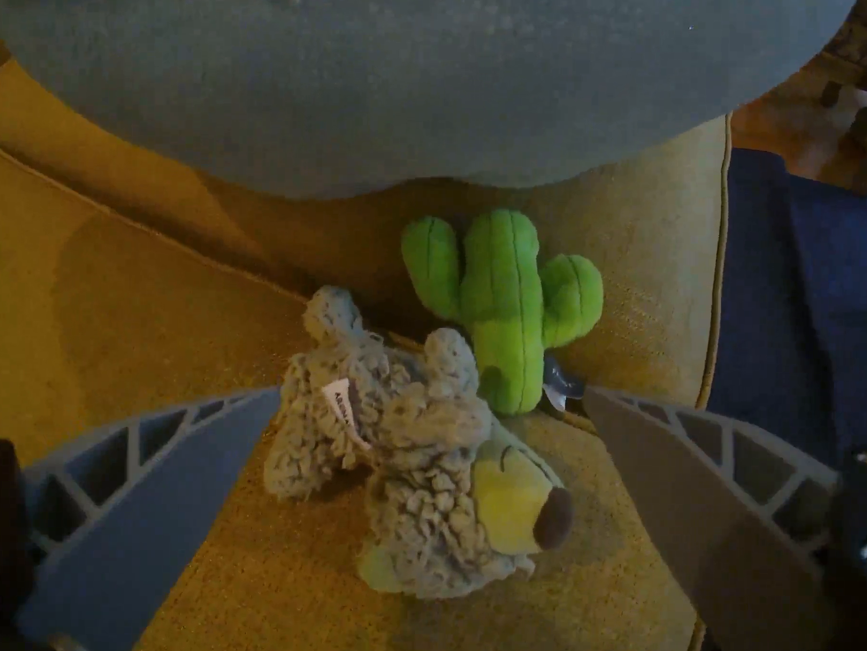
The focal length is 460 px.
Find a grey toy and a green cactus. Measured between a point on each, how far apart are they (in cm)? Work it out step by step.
Grey toy: at (462, 499), depth ≈ 13.3 cm
Green cactus: at (517, 311), depth ≈ 21.4 cm
Gap across the image ≈ 5.7 cm
Depth gap = 21.4 − 13.3 = 8.1 cm
Distance = √(gap across the image² + depth gap²) = √(5.7² + 8.1²) = 9.9 cm
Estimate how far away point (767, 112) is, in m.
1.435
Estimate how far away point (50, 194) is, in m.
0.302
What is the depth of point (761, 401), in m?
0.869
